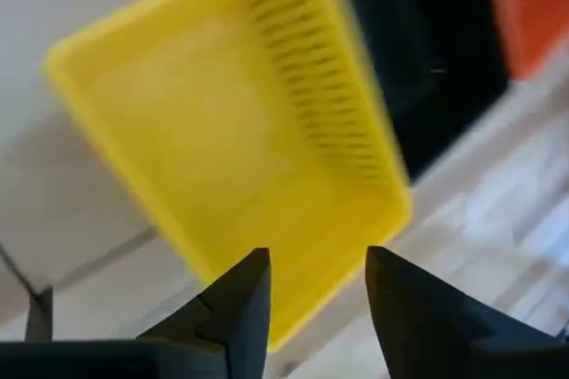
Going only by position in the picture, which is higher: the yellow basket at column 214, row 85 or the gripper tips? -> The yellow basket at column 214, row 85
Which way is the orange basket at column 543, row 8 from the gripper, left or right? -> right
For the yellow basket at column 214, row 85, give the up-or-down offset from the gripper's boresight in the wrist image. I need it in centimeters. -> up 4.0
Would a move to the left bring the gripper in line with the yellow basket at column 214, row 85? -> Yes
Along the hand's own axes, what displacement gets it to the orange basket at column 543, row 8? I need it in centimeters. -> right 18.2, then up 9.0, then forward 21.9
